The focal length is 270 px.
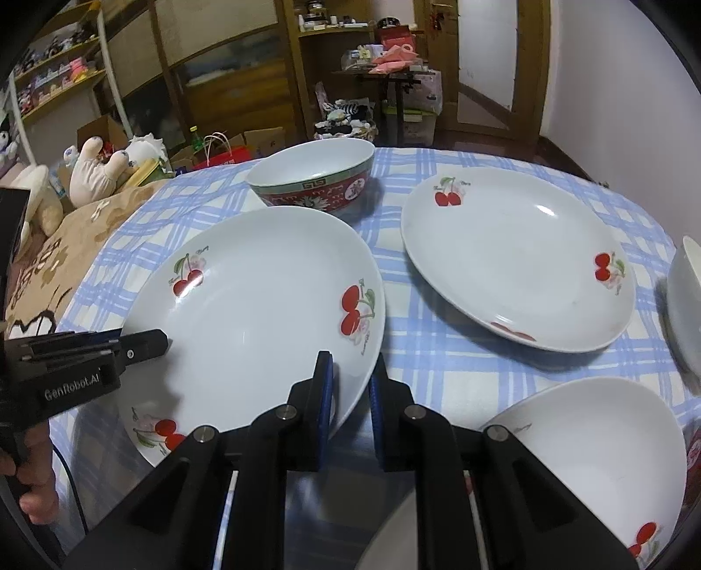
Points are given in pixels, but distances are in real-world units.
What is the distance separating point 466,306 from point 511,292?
0.157 ft

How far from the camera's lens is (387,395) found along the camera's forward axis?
0.089m

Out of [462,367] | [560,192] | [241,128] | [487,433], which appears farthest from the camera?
[241,128]

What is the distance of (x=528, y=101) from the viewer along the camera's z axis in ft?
3.871

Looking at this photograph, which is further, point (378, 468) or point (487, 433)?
point (378, 468)

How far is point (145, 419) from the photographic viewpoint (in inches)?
4.45

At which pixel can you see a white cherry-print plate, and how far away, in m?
[259,316], 0.166 m

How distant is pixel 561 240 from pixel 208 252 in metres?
0.295

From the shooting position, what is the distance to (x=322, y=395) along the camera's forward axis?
9.0cm

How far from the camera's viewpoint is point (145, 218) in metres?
0.295

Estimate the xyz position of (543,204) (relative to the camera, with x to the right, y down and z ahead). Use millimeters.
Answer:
(182, -80, 195)

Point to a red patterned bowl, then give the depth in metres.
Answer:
[316,180], 0.175 metres

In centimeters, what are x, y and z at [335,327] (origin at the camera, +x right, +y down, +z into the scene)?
(-0.8, 2.0, 14.7)

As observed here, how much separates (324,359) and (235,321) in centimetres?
8.5

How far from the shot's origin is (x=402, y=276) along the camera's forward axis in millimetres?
170

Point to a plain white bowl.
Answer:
(686, 303)

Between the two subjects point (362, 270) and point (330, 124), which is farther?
point (330, 124)

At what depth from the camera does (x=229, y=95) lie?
1.021 meters

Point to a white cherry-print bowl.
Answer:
(605, 456)

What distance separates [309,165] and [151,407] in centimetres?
25.1

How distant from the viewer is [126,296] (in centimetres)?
20.0
